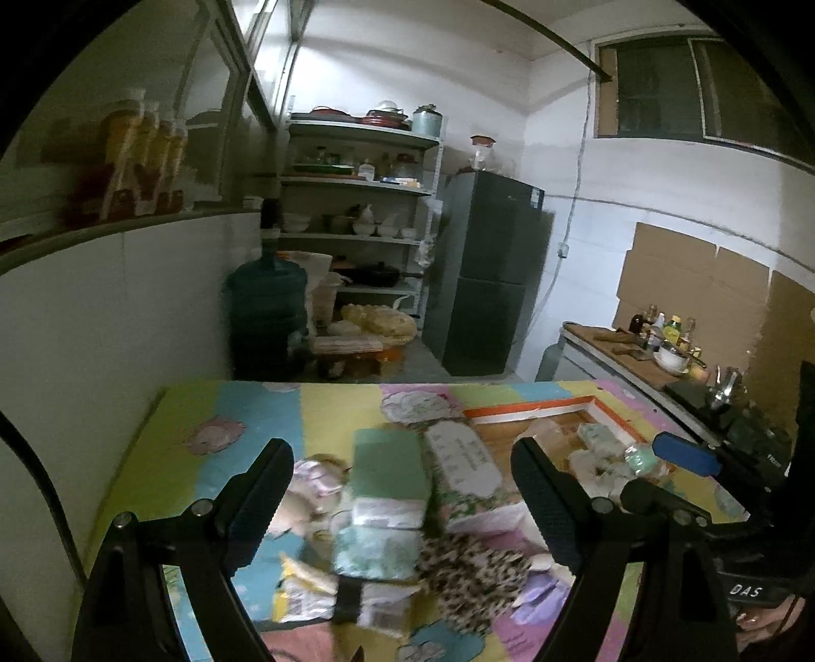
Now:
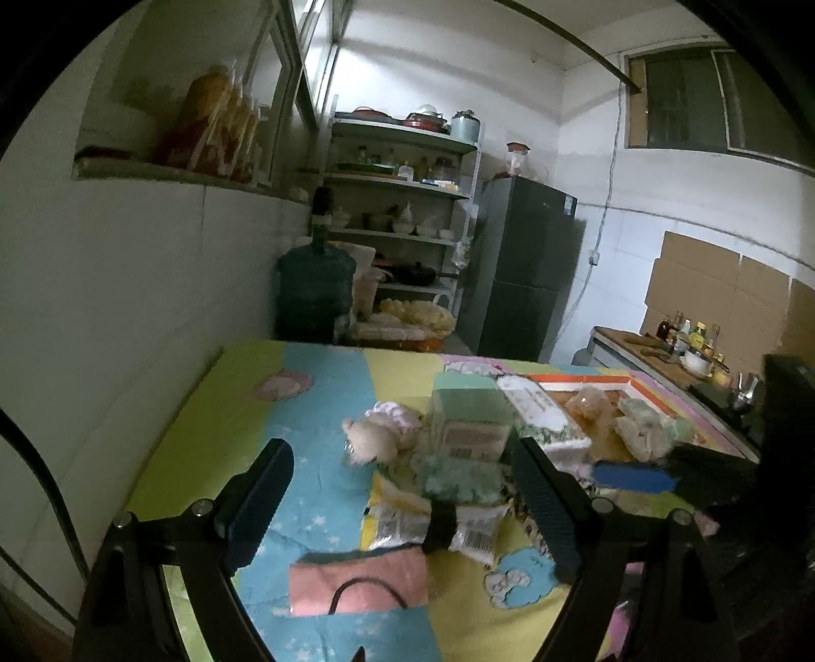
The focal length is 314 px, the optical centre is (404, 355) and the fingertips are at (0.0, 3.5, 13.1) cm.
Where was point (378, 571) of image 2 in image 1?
[287, 645]
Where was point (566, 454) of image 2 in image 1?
[496, 524]
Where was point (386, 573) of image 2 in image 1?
[295, 647]
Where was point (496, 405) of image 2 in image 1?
[416, 469]
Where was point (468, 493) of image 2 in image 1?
[379, 570]
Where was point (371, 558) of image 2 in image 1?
[282, 632]
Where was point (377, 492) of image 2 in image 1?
[286, 569]
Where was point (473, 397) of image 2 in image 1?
[391, 461]
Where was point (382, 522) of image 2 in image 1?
[291, 599]
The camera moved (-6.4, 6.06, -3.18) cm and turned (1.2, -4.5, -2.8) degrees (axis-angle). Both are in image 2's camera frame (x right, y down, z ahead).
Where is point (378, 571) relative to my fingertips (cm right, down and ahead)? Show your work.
Match in image 1: (287, 645)
Lens distortion: too large to triangulate
Depth ≈ 16.9 cm
Right of the camera ≈ -1.7 cm
Down from the camera ≈ 14.2 cm
From the fingertips = (right, down, depth) − fingertips = (-1.7, 14.2, 16.9) − (0.0, 3.5, 13.1) = (-1.7, 10.7, 3.8) cm
Would the fingertips close on that exact spot? no
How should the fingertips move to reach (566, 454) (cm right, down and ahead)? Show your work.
Match in image 1: (496, 524)
Lens distortion: too large to triangulate
Depth ≈ 26.9 cm
Right of the camera ≈ 15.9 cm
Down from the camera ≈ 9.8 cm
From the fingertips = (right, down, depth) − fingertips = (15.9, 9.8, 26.9) − (0.0, 3.5, 13.1) = (15.9, 6.3, 13.8) cm
Would the fingertips close on that exact spot? no
